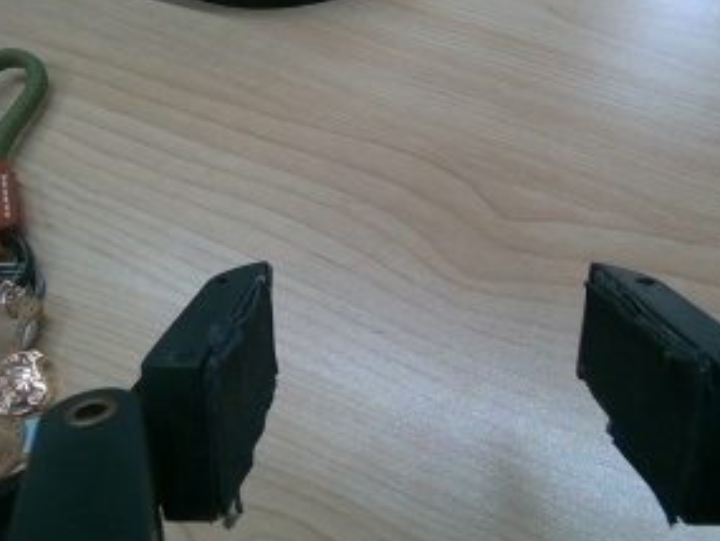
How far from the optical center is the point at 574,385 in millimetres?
150

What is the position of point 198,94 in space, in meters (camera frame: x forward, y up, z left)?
(0.222, 0.070, 0.065)

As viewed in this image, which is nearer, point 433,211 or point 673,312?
point 673,312

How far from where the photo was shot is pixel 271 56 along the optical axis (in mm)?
229

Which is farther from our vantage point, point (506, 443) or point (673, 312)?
point (506, 443)

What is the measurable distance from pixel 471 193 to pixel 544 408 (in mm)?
75

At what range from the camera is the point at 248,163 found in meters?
0.201

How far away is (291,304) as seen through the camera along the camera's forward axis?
17.1cm

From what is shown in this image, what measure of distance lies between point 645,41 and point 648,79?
0.022 meters

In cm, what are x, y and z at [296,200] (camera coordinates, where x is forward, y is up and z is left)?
(19.0, 2.4, 2.2)

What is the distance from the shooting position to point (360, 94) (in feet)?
0.700

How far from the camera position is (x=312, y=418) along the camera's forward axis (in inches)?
6.01

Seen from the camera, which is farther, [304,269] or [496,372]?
[304,269]

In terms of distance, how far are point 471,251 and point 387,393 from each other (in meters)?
0.053

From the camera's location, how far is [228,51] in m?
0.233

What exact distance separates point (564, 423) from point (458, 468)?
0.102ft

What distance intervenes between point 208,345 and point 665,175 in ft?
0.555

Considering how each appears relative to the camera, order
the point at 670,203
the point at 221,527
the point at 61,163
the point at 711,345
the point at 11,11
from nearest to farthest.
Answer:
the point at 711,345, the point at 221,527, the point at 670,203, the point at 61,163, the point at 11,11

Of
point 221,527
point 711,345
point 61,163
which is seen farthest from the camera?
point 61,163

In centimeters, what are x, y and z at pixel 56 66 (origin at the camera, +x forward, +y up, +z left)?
(24.0, 8.8, 13.0)

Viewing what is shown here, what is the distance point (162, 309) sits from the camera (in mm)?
175

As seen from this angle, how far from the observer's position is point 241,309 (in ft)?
0.278

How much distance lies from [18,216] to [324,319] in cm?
11.2
